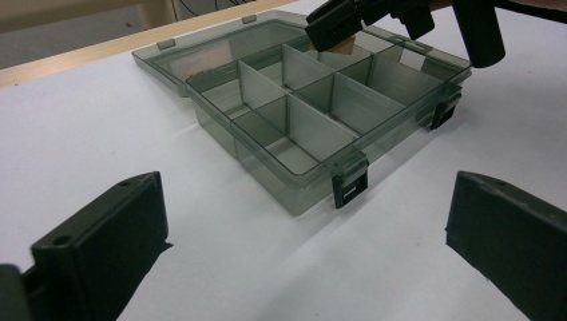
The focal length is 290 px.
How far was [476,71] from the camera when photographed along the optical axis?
1.044ft

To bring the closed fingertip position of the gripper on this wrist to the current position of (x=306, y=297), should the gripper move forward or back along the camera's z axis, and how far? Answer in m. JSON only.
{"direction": "forward", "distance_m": 0.038}

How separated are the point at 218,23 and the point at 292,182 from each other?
0.390 metres

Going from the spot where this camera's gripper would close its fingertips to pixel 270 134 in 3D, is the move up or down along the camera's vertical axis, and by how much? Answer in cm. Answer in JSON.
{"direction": "up", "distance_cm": 2.6}

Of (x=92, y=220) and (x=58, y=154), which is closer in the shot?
(x=92, y=220)

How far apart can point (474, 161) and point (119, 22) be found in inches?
98.96

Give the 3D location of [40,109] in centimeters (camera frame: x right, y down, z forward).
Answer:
(-22.0, -4.7, 26.2)

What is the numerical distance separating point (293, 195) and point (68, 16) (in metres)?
1.653

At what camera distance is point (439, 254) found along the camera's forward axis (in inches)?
6.58

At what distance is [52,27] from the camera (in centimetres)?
201.2

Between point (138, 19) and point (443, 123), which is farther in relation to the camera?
point (138, 19)

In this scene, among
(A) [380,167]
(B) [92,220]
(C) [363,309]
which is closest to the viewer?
(B) [92,220]

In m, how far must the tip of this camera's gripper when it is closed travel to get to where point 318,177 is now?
0.049

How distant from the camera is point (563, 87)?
296mm

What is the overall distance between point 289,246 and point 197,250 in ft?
0.177

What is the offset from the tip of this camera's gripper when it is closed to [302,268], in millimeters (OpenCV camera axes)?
(1, 54, 49)

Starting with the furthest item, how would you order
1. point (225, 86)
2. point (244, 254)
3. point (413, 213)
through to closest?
point (225, 86) > point (413, 213) > point (244, 254)

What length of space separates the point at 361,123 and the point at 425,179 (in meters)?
0.063

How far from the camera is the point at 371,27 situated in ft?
0.966

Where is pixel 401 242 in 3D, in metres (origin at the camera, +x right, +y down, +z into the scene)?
(0.072, 0.049, 0.172)

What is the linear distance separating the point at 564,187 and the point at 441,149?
0.269 ft

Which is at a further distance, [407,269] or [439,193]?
[439,193]

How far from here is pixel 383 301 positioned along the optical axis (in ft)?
0.489

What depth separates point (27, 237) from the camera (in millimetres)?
173

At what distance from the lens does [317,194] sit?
0.179 m

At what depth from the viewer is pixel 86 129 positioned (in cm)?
24.3

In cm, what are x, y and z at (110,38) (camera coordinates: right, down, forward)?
(-114.9, -81.8, 192.4)
